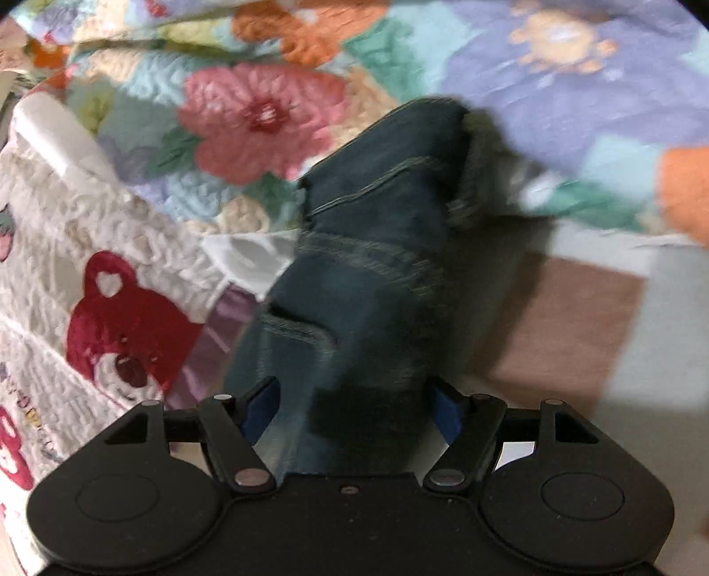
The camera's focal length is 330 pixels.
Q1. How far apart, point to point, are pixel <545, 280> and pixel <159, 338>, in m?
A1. Close to 0.401 meters.

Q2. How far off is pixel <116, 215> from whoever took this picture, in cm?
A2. 30.7 centimeters, roughly.

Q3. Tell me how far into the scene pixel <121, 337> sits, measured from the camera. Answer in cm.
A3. It's roughly 33.7 centimeters from the lens.

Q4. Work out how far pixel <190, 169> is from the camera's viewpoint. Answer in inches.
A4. 10.7 inches or so.

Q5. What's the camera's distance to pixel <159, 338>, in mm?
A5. Pixel <159, 338> sits about 359 millimeters away.

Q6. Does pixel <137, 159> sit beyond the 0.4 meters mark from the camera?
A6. No.

